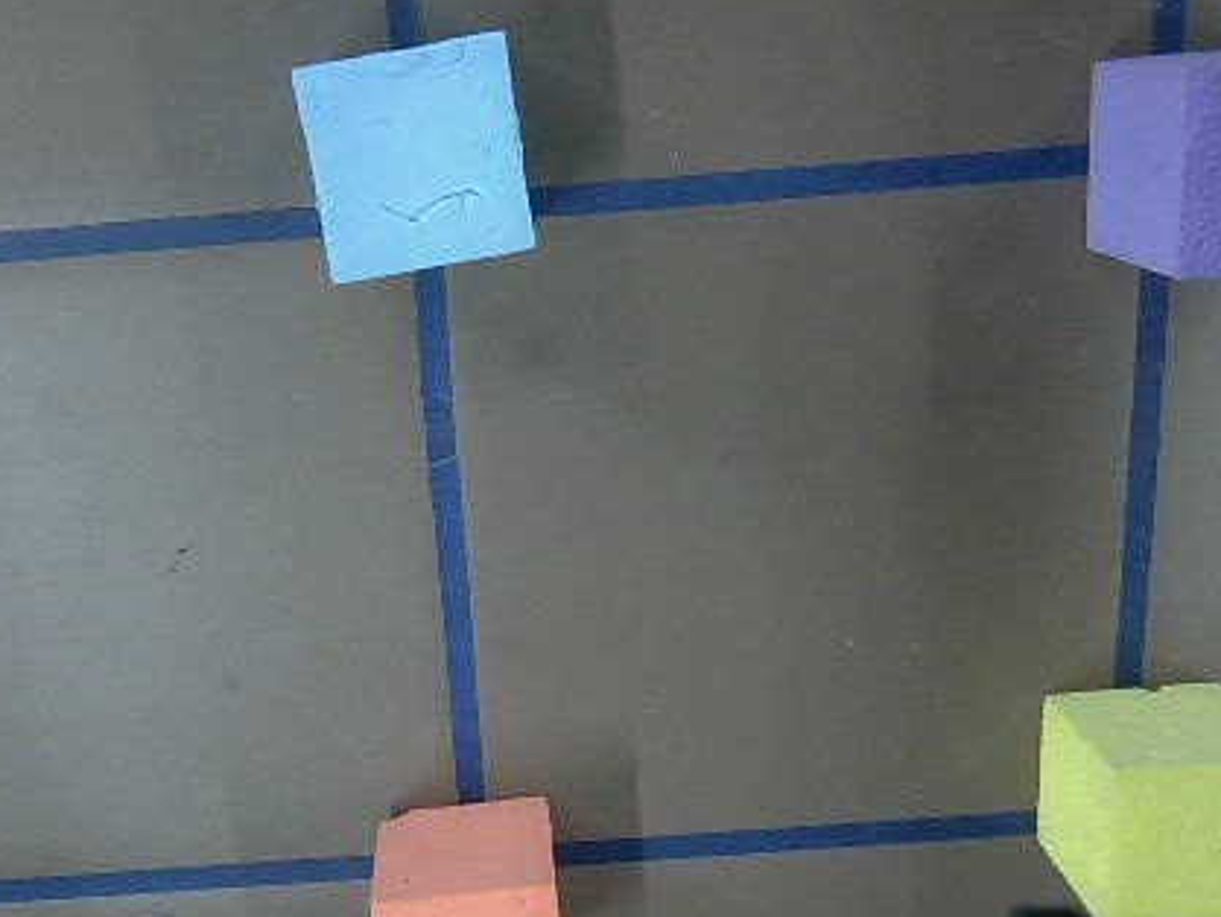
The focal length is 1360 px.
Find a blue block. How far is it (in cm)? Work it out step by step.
Position in the image: (410, 132)
Edge pixels: (397, 49), (436, 265)
Span in pixels = sqrt((436 - 397)^2 + (265 - 49)^2) = 219 px
True span ≈ 5.9 cm
Distance = focal length * true span / span in pixels = 1360 * 5.9 / 219 = 36.6 cm
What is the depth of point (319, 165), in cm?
37.5
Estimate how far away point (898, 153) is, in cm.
43.3
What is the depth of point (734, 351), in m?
0.450
